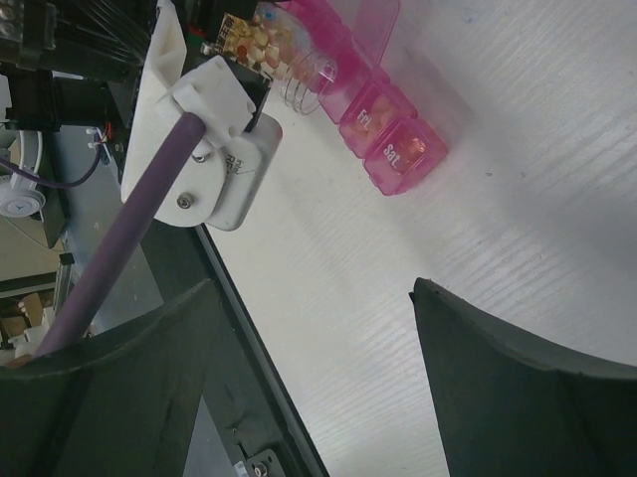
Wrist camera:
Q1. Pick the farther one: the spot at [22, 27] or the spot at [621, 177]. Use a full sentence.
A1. Of the spot at [22, 27] and the spot at [621, 177], the more remote from the camera is the spot at [621, 177].

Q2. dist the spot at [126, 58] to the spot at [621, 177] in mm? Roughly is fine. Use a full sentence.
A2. A string stretched from the spot at [126, 58] to the spot at [621, 177] would measure 212 mm.

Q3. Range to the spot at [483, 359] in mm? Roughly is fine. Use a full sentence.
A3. The camera's distance to the spot at [483, 359] comes out to 89 mm.

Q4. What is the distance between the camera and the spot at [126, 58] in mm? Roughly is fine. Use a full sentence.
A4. The distance from the camera to the spot at [126, 58] is 161 mm.

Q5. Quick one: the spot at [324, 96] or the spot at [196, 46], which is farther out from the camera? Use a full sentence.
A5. In terms of distance to the camera, between the spot at [196, 46] and the spot at [324, 96] the larger belongs to the spot at [324, 96].

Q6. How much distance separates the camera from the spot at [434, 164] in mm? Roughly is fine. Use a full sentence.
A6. From the viewpoint of this photo, the spot at [434, 164] is 202 mm away.

